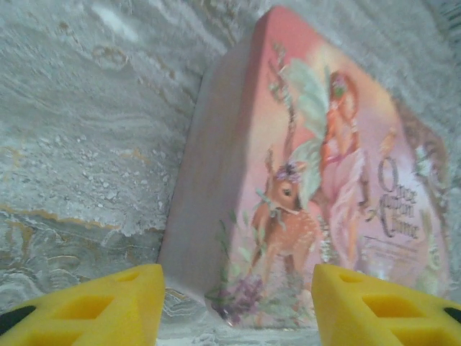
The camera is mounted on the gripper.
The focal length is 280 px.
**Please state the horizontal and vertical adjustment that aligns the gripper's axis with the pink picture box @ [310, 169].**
0.041 meters to the right, 0.005 meters up.

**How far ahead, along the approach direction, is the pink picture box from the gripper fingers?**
0.078 meters.

